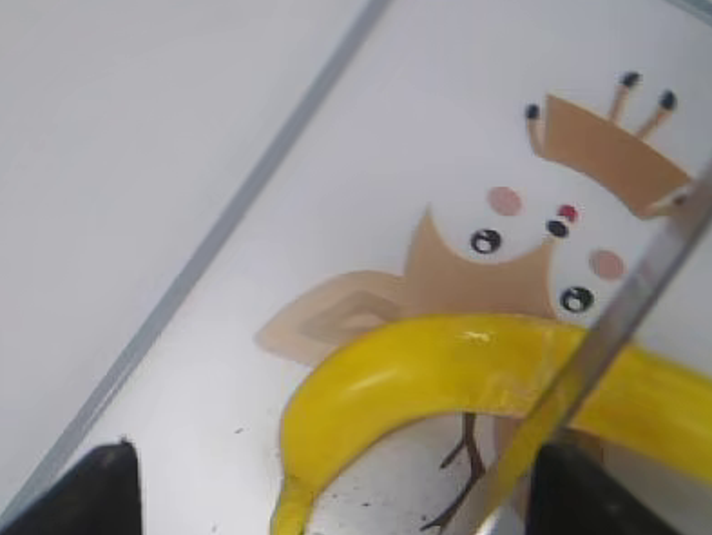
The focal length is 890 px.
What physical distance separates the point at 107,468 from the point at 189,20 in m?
0.288

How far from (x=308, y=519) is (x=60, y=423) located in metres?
0.102

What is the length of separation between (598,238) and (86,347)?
199 millimetres

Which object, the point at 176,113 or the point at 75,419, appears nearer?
the point at 75,419

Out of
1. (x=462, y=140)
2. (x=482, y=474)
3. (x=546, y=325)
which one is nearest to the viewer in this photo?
(x=546, y=325)

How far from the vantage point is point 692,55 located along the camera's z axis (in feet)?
1.134

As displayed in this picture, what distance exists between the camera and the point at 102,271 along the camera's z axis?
347mm

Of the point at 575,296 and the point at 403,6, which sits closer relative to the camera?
the point at 575,296

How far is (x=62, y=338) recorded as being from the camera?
0.343 m

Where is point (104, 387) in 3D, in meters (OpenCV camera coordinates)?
(-0.096, 0.045, 0.334)

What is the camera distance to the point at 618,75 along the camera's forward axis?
1.133 ft

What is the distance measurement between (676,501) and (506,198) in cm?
12.3

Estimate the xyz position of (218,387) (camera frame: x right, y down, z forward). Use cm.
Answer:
(-5.2, 4.5, 33.2)

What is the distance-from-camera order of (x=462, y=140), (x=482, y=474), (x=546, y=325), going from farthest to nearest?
(x=462, y=140), (x=482, y=474), (x=546, y=325)

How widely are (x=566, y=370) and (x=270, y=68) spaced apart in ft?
0.543

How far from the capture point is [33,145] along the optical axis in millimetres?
357

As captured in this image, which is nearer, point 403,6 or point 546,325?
point 546,325

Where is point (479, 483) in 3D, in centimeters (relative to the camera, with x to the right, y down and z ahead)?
(4.4, 7.7, 32.1)

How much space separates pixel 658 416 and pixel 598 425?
0.061 ft

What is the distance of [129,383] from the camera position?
33.5 centimetres

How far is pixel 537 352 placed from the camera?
296mm

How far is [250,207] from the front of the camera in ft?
1.129

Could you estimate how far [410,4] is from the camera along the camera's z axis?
0.355 m
